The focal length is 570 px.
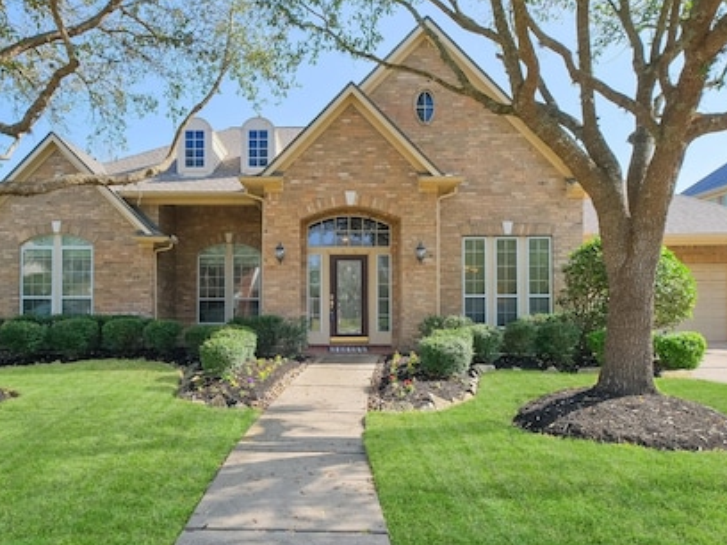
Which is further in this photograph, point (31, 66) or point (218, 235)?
point (218, 235)

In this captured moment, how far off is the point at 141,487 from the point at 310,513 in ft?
4.89

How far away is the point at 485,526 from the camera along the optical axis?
3955 millimetres

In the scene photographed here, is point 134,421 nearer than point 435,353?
Yes

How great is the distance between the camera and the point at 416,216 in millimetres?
13410

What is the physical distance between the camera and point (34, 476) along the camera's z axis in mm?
4757

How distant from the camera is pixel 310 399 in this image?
8533 millimetres

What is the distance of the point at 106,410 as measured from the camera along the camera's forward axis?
7356mm

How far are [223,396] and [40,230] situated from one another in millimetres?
9133

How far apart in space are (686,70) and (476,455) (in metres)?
5.07

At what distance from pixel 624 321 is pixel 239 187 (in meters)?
10.6

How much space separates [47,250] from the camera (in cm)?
1427

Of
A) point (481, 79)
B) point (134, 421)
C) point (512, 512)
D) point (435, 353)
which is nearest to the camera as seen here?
point (512, 512)

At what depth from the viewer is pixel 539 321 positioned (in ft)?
41.4

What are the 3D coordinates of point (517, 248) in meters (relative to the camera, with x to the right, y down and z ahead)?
(3.86, -0.58, 14.76)

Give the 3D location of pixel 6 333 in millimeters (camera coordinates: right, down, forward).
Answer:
(-7764, 1336, 11854)

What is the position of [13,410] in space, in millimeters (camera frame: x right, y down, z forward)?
(-4696, 1851, 7262)

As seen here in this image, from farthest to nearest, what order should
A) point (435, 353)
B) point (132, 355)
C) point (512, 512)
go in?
1. point (132, 355)
2. point (435, 353)
3. point (512, 512)

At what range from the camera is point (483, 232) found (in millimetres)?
14690

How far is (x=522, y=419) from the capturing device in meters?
7.05

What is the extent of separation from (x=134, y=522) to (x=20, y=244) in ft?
42.0

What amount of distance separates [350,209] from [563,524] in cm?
1039

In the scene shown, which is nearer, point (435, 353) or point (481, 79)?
point (435, 353)
